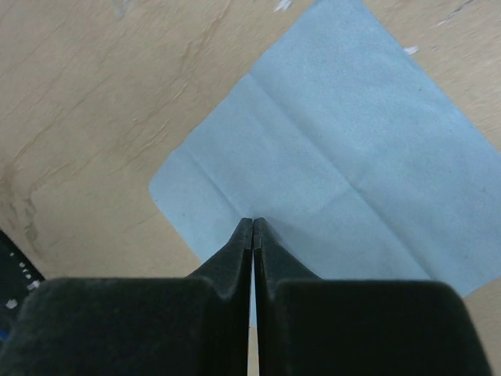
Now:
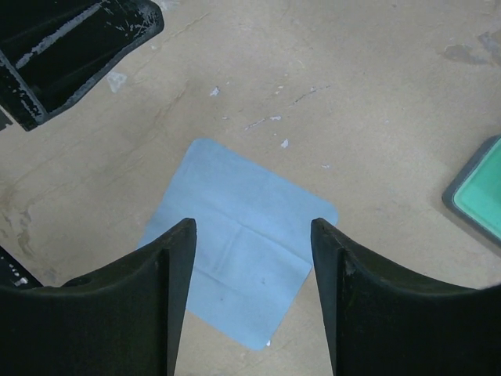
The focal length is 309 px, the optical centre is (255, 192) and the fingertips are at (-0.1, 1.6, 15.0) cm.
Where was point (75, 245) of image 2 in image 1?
[87, 249]
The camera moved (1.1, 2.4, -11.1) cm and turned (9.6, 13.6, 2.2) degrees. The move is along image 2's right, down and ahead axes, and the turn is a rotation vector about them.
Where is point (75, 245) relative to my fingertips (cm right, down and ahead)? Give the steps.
In image 1: (87, 249)
Lens distortion: small
Without the rotation = (87, 249) rotated by (-9.6, -13.6, -2.2) degrees = (-34, 332)
Shift in x = -34 - 75 = -109 px
Pixels from centre = -34 - 255 = -289 px
Depth = (focal length * move right - pixels from centre * move ahead) / shift = (309 * 1.1 - (-289) * (-11.1)) / (-109) = (339.9 - 3207.9) / (-109) = -2868 / (-109) = 26.3 cm
Right of the camera ~ -15.6 cm
Down from the camera ~ 4.6 cm
From the fingertips = (right, down, depth) - fingertips = (-15.6, 4.6, 26.3) - (-0.1, 1.6, 15.0) = (-15.5, 3.0, 11.3) cm
Between the fingers? no
